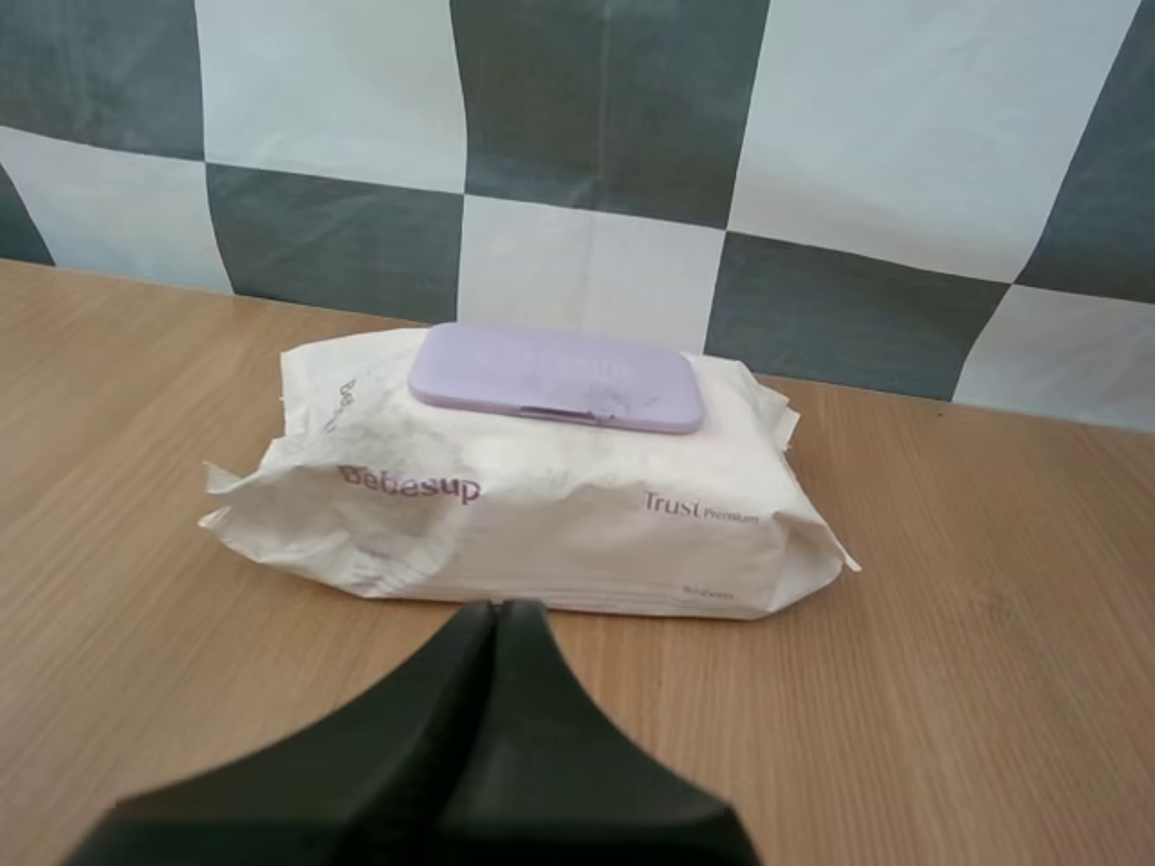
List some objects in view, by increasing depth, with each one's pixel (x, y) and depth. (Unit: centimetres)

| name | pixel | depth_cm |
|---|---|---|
| white wet wipes pack | [370, 488] | 23.9 |
| checkered fabric | [935, 199] | 36.2 |

